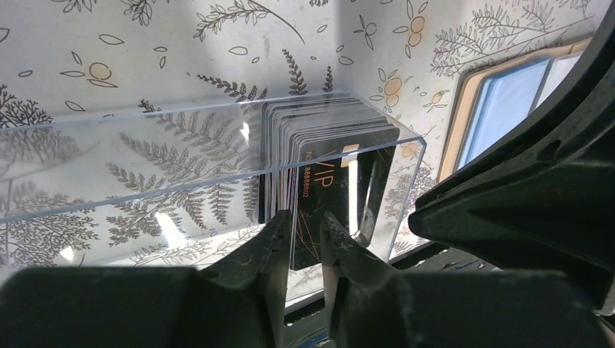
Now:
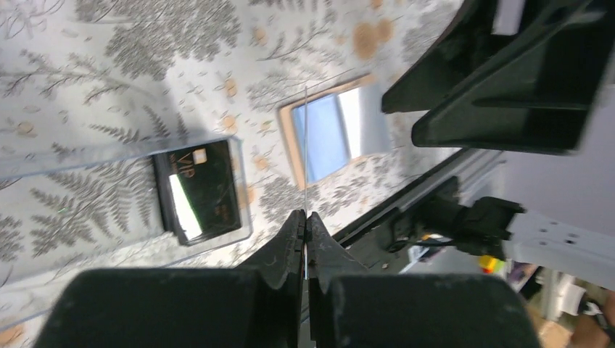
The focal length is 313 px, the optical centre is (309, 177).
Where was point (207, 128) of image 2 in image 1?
[362, 94]
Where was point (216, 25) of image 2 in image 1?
out of view
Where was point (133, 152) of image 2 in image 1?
[252, 122]
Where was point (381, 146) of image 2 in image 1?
hidden
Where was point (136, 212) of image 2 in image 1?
[240, 201]
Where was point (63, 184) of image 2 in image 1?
[151, 159]
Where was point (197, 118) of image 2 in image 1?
[354, 77]
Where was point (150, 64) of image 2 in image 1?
out of view
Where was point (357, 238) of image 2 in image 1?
hidden
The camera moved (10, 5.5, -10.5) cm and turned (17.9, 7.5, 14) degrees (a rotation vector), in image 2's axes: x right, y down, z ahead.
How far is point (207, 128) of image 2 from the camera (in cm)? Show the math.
Same point in image 1: (362, 94)
Lens distortion: small
With the camera's turn undone = (362, 94) rotated by (-17.9, -7.5, -14) degrees = (311, 188)
Shift in x = 311 - 207 = 104 px
Pixels from centre = 311 - 309 = 2 px
Depth = (focal length * move right - pixels from centre * move ahead) / shift = (313 * 10 - 2 * (-10.5)) / 104 = (3130 - (-21)) / 104 = 3151 / 104 = 30.3 cm
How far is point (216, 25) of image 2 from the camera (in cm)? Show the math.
Same point in image 1: out of view, so can't triangulate
Estimated depth ~ 29.0 cm
